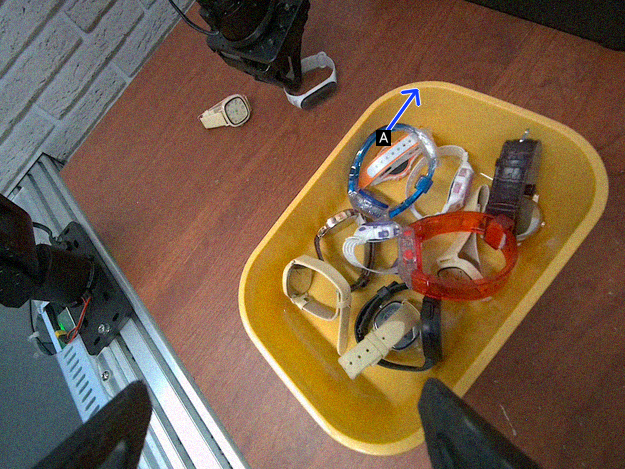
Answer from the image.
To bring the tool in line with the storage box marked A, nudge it right.
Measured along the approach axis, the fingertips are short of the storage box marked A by 188 mm.
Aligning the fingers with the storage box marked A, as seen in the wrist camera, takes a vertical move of 91 mm up.
